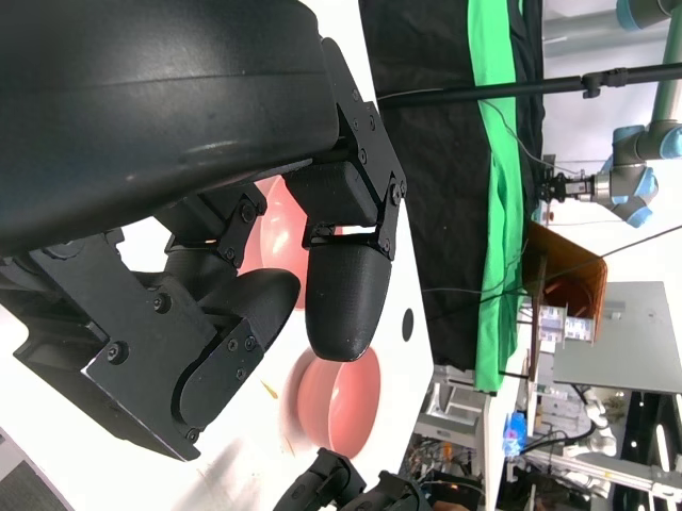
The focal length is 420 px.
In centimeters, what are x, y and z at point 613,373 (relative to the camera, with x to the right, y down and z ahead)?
(79.5, 35.1, 124.8)

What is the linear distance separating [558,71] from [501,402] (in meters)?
1.157

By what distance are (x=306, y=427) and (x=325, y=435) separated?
31 millimetres

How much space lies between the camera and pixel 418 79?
32.08 inches

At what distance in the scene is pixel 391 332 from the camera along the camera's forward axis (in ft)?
2.188

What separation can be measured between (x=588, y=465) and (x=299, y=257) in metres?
2.466

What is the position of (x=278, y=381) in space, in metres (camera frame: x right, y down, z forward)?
(-0.066, 0.123, 0.411)

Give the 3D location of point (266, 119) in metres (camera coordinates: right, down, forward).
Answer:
(-0.015, -0.025, 0.077)

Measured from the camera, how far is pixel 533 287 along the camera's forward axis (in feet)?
3.538

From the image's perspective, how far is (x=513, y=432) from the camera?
139.4cm

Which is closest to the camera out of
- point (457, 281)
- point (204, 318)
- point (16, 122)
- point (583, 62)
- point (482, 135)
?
point (16, 122)

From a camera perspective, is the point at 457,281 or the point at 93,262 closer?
the point at 93,262

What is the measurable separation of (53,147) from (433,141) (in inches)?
33.66

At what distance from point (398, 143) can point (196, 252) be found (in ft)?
2.618

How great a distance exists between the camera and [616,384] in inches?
48.01

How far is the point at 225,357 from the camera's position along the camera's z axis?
0.098 m

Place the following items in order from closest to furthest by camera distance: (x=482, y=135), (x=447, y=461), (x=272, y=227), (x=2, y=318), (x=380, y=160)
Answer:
(x=380, y=160) < (x=2, y=318) < (x=272, y=227) < (x=482, y=135) < (x=447, y=461)

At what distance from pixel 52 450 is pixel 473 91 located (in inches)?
30.48

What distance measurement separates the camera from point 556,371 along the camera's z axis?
130.8 cm

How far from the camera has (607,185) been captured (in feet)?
3.644

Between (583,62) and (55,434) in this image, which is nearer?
(55,434)

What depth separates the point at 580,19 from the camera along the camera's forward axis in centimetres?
134.0

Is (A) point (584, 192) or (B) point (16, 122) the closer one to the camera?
(B) point (16, 122)
